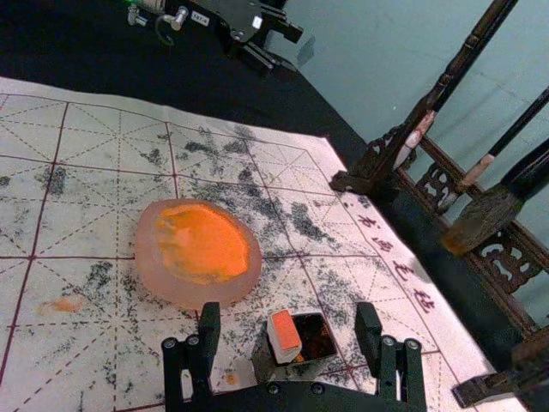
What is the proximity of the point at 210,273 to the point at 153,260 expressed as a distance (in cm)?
3.9

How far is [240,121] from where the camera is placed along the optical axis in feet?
1.547

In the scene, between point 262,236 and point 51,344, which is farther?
point 262,236

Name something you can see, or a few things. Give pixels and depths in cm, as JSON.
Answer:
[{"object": "small block", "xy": [283, 336], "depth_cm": 15.2}, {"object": "dish", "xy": [159, 278], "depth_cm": 21.9}]

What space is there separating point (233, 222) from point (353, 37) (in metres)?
0.534

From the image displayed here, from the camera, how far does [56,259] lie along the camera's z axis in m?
0.215

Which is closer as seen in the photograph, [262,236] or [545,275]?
[262,236]

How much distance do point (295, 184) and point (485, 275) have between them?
210 mm

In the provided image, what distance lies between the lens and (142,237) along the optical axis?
24.0 centimetres

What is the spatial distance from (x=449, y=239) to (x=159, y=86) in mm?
398

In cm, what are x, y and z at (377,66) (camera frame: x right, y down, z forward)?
(18.5, -24.5, 58.9)

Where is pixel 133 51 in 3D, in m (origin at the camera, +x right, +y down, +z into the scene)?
(-0.212, -0.235, 0.511)

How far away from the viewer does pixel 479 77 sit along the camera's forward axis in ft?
1.434

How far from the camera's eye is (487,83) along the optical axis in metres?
0.427

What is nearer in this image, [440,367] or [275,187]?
[440,367]

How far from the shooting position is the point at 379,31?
1.935 ft

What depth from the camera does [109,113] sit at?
1.177 feet

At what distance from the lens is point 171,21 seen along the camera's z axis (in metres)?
0.321
